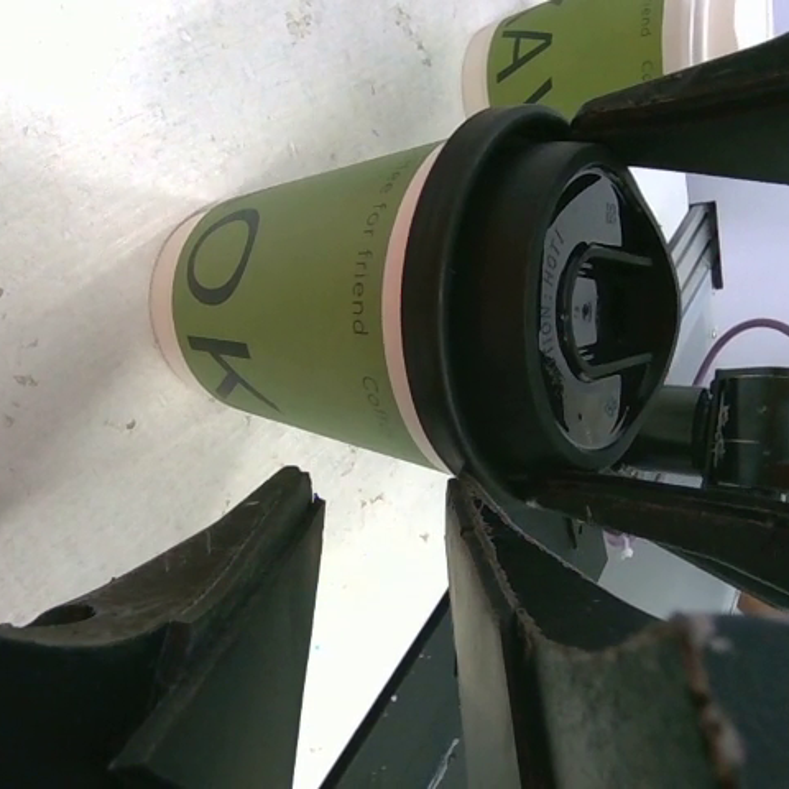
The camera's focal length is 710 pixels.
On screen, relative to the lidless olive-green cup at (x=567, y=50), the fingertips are lower.
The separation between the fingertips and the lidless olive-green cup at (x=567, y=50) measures 0.227 m.
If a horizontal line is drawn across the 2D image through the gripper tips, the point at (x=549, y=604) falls below it.
